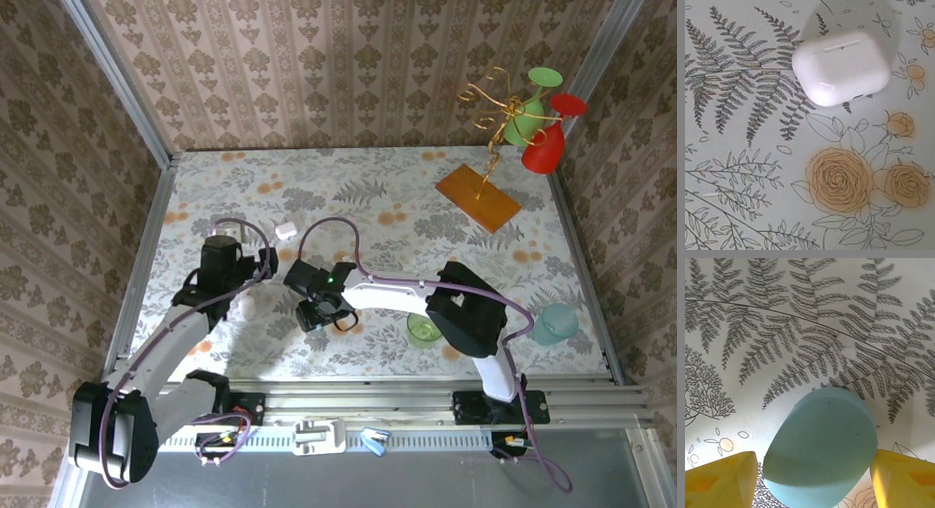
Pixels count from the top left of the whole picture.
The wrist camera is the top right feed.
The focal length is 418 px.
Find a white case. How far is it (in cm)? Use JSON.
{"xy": [841, 66], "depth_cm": 24.8}
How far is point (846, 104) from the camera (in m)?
0.263
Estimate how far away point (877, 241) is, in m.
0.228
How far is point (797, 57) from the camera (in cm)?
25.2
